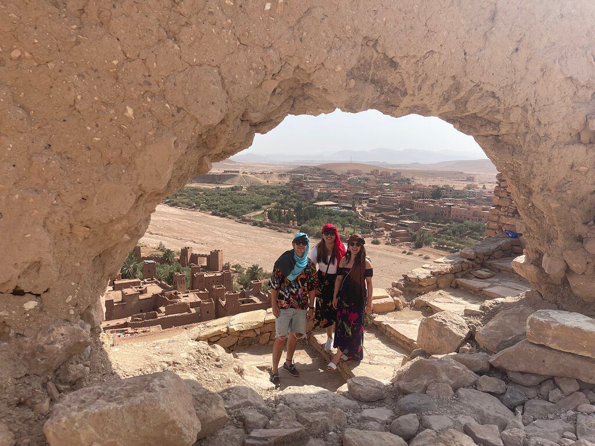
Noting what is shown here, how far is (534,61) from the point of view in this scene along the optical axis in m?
3.33

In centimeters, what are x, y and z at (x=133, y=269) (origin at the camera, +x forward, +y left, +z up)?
(1190, 531, -150)

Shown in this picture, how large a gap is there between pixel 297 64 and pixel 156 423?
228cm

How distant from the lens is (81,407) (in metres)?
1.62

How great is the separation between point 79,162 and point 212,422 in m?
1.64

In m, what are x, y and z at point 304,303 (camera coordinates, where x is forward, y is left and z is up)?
(3.74, -0.07, -0.82)

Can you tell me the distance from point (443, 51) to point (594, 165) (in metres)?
1.98

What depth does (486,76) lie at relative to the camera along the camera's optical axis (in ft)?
10.5

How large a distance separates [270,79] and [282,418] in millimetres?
2224

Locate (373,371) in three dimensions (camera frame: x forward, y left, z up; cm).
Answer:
(420, -88, -170)

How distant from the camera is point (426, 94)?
3084 millimetres

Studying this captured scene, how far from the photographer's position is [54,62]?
1918 mm

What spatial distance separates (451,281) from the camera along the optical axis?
25.8ft

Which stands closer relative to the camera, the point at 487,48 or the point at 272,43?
the point at 272,43

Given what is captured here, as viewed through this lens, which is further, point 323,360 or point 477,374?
point 323,360

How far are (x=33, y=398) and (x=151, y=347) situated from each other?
1561mm

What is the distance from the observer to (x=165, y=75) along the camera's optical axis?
2.14 m

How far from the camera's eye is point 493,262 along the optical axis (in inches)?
328

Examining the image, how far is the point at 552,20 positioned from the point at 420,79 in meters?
1.51

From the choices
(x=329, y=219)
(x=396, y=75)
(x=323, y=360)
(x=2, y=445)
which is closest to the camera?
(x=2, y=445)

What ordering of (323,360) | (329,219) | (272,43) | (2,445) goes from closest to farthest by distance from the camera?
(2,445)
(272,43)
(323,360)
(329,219)

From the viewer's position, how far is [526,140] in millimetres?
3643

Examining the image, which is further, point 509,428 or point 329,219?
point 329,219
